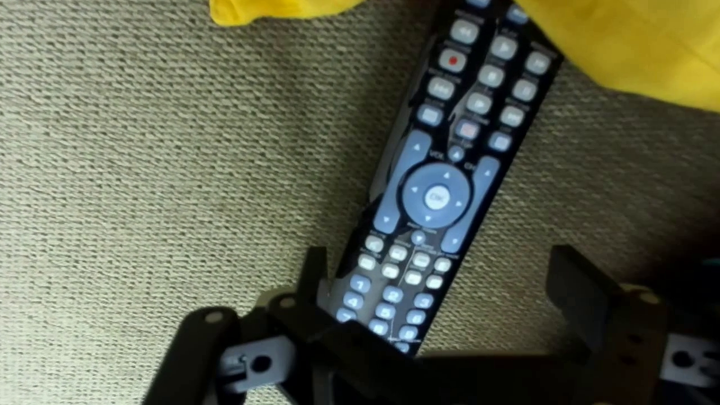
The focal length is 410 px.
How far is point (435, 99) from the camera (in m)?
0.149
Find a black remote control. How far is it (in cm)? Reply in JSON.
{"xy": [415, 247], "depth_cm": 16.9}
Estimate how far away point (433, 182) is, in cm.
15.9
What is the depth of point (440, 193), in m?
0.160
